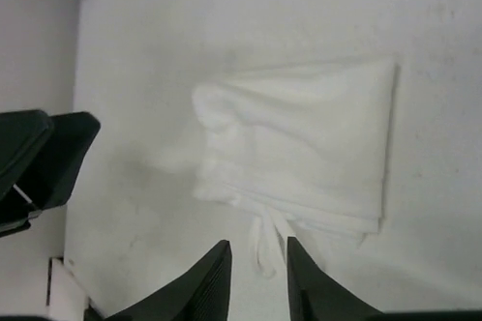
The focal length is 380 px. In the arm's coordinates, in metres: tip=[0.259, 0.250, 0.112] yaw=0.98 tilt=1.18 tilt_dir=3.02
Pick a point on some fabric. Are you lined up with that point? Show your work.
Fabric: pixel (298, 133)
Going straight down, the gripper lands at: (387, 241)
Gap right in the image ≈ -0.063 m
Gap up in the image ≈ 0.074 m
Image right, in the arm's axes = (cos(yaw), sin(yaw)) = (cos(0.98), sin(0.98)) = (0.557, 0.830)
Image up, in the arm's axes = (-sin(yaw), cos(yaw)) = (-0.830, 0.557)
Move = gap right × image right + gap up × image up = -0.063 × (0.557, 0.830) + 0.074 × (-0.830, 0.557) = (-0.097, -0.011) m
Target = tip + move = (0.259, 0.250) + (-0.097, -0.011) = (0.162, 0.239) m
Distance to move = √((-0.097)² + (-0.011)²) = 0.098 m
Lined up (within 0.02 m)? 0.098 ≥ 0.02, so no
